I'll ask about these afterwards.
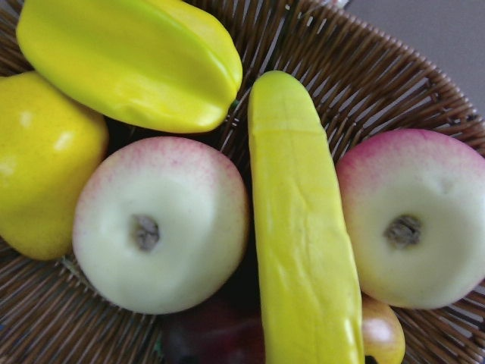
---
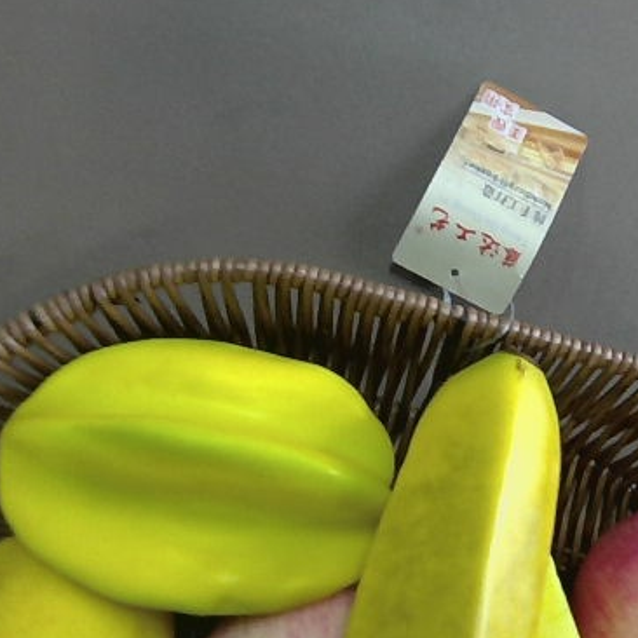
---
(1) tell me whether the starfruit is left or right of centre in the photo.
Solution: left
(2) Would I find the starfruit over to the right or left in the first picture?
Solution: left
